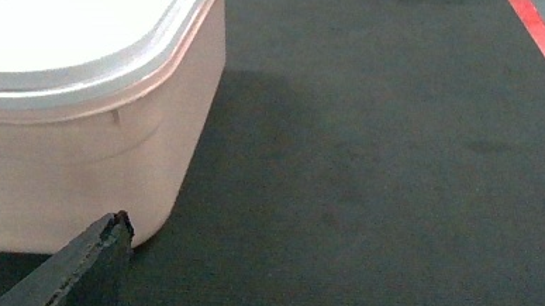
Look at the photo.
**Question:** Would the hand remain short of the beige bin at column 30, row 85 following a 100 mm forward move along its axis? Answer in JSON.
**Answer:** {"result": true}

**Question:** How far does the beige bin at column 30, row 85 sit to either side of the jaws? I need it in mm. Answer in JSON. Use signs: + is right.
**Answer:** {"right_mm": -143}

